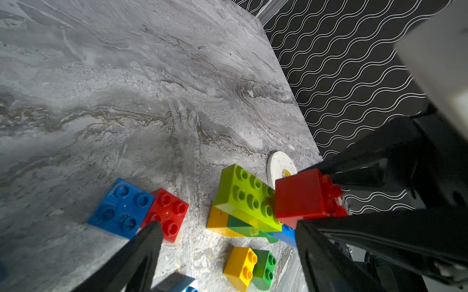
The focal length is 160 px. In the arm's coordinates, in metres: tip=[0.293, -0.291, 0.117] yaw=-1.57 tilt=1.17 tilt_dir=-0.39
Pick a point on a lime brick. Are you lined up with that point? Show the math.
Lime brick: at (244, 197)
Going straight down, the gripper lands at: (178, 235)
Error right in the image ≈ 0.027 m
Error up in the image ≈ 0.024 m
Image right, in the arm's axes = (cos(yaw), sin(yaw)) = (cos(-1.57), sin(-1.57)) = (0.001, -1.000)
Image up, in the arm's axes = (-sin(yaw), cos(yaw)) = (1.000, 0.001)
Move = error right · image right + error up · image up = 0.027 · (0.001, -1.000) + 0.024 · (1.000, 0.001) = (0.024, -0.027) m
New position = tip + move = (0.293, -0.291) + (0.024, -0.027) = (0.317, -0.318) m
Distance to move = √(0.024² + (-0.027)²) = 0.036 m
Lined up (within 0.02 m)? 0.036 ≥ 0.02, so no
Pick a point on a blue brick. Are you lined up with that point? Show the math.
Blue brick: at (122, 209)
Going straight down, the gripper lands at: (178, 235)
Error right in the image ≈ -0.046 m
Error up in the image ≈ 0.015 m
Image right, in the arm's axes = (cos(yaw), sin(yaw)) = (cos(-1.57), sin(-1.57)) = (0.001, -1.000)
Image up, in the arm's axes = (-sin(yaw), cos(yaw)) = (1.000, 0.001)
Move = error right · image right + error up · image up = -0.046 · (0.001, -1.000) + 0.015 · (1.000, 0.001) = (0.015, 0.046) m
New position = tip + move = (0.293, -0.291) + (0.015, 0.046) = (0.308, -0.245) m
Distance to move = √(0.015² + 0.046²) = 0.048 m
Lined up (within 0.02 m)? 0.048 ≥ 0.02, so no
